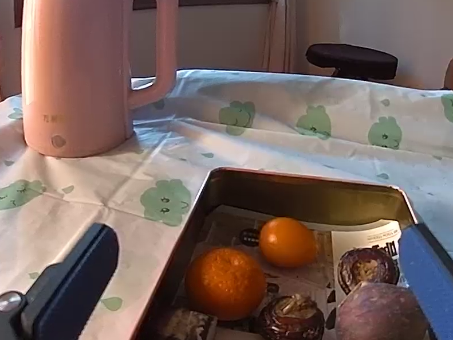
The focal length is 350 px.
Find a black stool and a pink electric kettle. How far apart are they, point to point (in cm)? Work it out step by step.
Black stool: pixel (357, 63), depth ≈ 202.6 cm
Pink electric kettle: pixel (77, 96), depth ≈ 33.4 cm
Difference in the image plane ≈ 87.2 cm
Depth difference = 202.6 - 33.4 = 169.2 cm
Straight-line distance = √(difference in the image plane² + depth difference²) = √(87.2² + 169.2²) = 190.3 cm
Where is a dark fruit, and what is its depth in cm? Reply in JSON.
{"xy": [290, 321], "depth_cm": 16.2}
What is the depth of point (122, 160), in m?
0.352
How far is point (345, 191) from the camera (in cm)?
26.0
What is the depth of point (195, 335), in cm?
14.0
